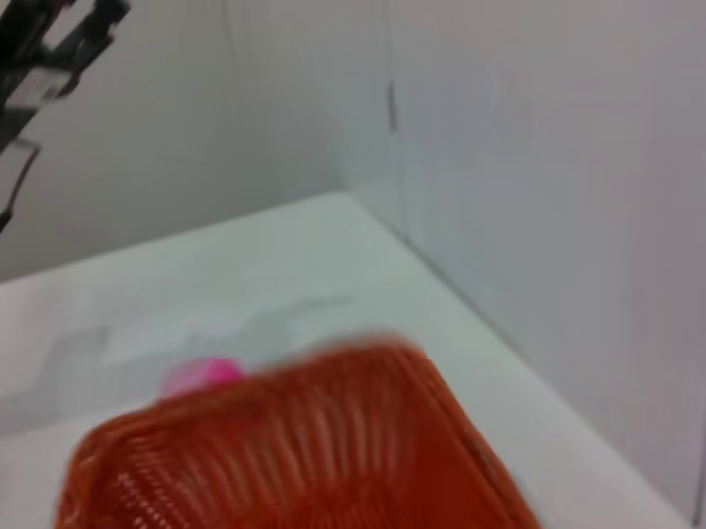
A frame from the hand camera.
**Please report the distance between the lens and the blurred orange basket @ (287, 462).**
47.1cm.

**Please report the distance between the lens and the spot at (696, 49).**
30.6cm.

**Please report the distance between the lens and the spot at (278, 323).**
70.1cm.

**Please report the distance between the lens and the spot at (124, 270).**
86.5cm.

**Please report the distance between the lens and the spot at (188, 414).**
45.9cm.

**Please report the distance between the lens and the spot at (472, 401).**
54.7cm.

